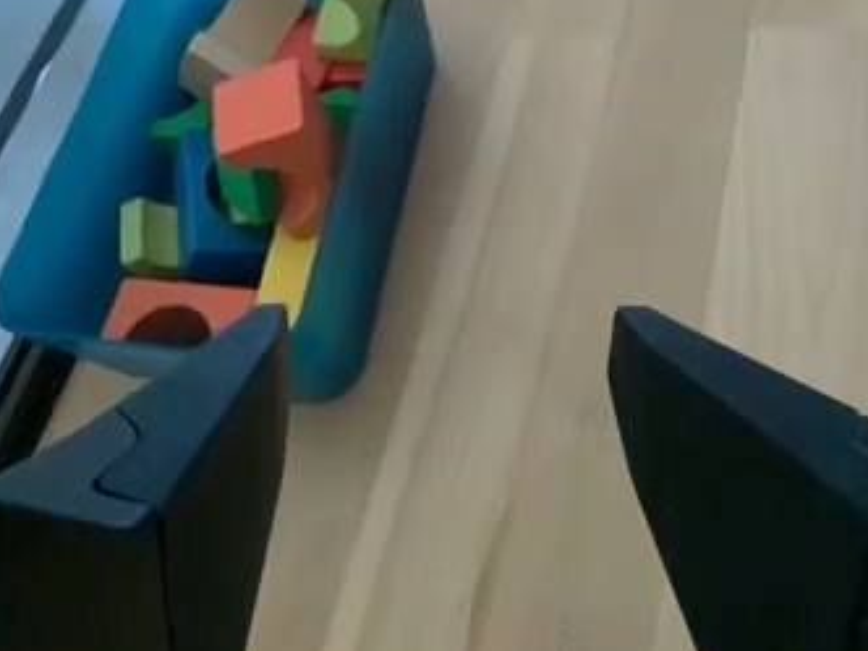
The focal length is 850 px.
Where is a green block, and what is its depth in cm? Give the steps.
Position in the image: (150, 247)
Edge pixels: (150, 202), (150, 275)
Span in the image = 275 − 202 = 73 px
True span ≈ 3.0 cm
Depth = focal length × true span ÷ span in the image = 850 × 3.0 ÷ 73 = 34.9 cm
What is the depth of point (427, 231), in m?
0.33
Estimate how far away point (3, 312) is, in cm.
29.4
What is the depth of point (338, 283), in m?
0.28
